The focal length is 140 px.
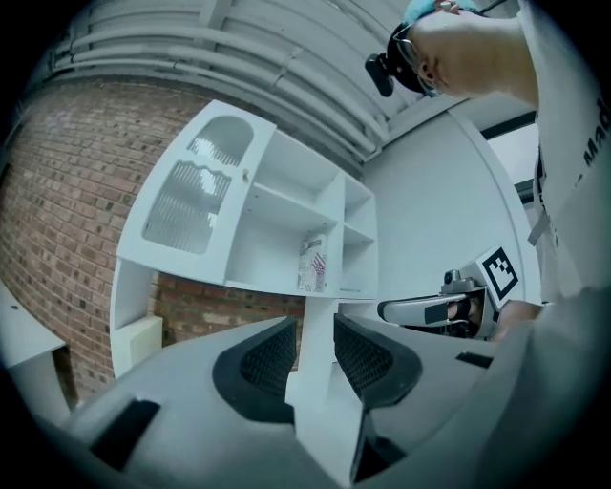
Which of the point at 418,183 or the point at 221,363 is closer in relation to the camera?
the point at 221,363

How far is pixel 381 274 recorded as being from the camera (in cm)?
103.3

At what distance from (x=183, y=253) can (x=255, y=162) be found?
349 millimetres

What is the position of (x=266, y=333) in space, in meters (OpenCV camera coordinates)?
(-0.025, 0.052, 0.075)

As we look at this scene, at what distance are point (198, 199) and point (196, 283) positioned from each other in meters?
0.391

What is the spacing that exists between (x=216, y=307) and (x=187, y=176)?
1.723ft

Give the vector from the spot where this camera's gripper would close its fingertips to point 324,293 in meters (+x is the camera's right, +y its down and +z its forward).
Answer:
(0.043, 0.125, 0.398)

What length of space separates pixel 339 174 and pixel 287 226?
397mm

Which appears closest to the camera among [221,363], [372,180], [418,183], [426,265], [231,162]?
[221,363]

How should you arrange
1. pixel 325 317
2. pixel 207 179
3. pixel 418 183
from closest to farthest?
pixel 207 179
pixel 325 317
pixel 418 183

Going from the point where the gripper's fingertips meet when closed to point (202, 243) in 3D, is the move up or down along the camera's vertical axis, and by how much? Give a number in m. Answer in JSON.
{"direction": "up", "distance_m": 0.057}

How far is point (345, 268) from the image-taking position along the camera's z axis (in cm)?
89.2

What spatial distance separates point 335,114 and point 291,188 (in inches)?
28.80

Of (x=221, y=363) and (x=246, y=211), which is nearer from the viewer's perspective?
(x=221, y=363)

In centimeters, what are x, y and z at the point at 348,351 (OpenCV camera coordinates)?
(2.4, 6.7, 7.7)

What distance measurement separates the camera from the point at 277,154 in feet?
2.124

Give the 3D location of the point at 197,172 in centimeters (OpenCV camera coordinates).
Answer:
(-32.4, -20.8, 33.0)

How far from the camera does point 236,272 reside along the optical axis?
1.859 feet

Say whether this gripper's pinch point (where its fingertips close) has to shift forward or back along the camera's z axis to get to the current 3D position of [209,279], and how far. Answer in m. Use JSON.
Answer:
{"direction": "forward", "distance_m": 0.194}

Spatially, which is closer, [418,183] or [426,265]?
[426,265]

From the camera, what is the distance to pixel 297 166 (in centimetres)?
72.2

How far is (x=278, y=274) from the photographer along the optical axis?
0.671m

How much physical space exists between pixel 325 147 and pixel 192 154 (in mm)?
1200

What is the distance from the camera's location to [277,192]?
47.8 centimetres

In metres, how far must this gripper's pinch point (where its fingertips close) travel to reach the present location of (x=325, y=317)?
0.516

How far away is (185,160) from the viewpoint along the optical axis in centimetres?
30.6

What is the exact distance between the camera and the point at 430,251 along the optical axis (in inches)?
30.66
